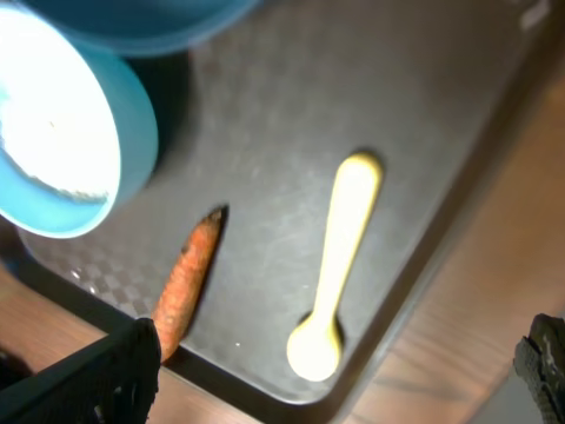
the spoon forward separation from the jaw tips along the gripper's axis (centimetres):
11.9
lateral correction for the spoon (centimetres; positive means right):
+0.1
